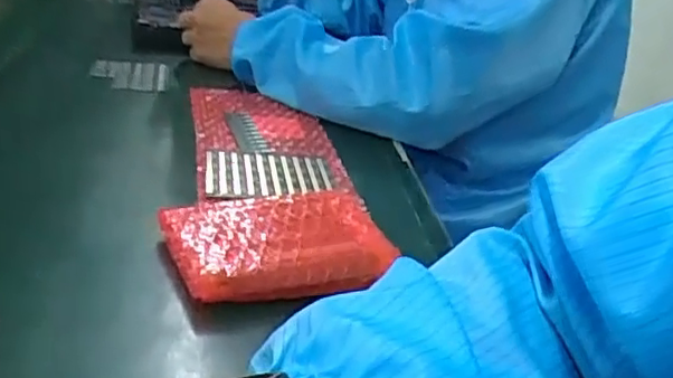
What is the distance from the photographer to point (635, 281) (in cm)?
25.6

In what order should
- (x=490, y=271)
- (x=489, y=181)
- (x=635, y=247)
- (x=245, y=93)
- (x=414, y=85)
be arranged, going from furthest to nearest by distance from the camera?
1. (x=489, y=181)
2. (x=245, y=93)
3. (x=414, y=85)
4. (x=490, y=271)
5. (x=635, y=247)

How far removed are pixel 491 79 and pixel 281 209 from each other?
11.22 inches

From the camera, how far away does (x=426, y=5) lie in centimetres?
65.8

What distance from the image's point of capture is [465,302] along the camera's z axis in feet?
1.004

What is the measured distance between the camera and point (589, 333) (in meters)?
0.302

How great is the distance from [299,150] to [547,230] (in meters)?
0.338

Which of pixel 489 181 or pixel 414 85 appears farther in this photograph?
pixel 489 181

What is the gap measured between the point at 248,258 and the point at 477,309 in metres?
0.150

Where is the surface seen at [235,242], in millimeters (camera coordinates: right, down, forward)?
(-60, 31, 417)

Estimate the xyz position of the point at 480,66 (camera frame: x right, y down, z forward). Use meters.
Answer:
(0.129, -0.110, 0.635)

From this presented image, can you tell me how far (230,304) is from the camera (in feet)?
1.279

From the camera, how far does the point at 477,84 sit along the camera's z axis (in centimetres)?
64.7

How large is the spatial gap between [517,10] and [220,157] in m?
0.293

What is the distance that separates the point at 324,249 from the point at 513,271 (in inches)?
5.15

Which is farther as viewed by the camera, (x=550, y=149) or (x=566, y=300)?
(x=550, y=149)

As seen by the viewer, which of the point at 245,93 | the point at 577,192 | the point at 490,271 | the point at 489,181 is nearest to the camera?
the point at 577,192

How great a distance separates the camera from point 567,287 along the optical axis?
304 mm

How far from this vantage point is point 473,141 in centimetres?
77.3

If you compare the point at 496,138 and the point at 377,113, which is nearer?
the point at 377,113

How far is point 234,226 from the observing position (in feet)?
1.421

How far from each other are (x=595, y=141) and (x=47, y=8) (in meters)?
1.050

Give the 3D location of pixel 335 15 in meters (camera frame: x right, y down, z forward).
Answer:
(-0.001, -0.238, 0.969)
